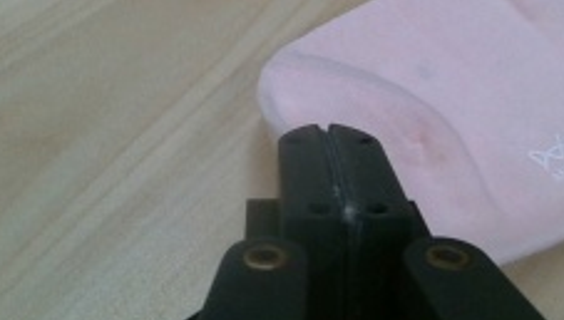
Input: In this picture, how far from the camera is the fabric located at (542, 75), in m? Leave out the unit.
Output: 0.153
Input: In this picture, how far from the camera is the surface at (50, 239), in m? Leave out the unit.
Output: 0.126
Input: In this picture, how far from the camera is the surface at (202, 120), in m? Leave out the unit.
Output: 0.145
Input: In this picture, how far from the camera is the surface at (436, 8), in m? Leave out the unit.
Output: 0.162
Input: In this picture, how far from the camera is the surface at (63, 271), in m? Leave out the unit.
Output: 0.123
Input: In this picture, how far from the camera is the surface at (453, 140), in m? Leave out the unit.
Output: 0.130
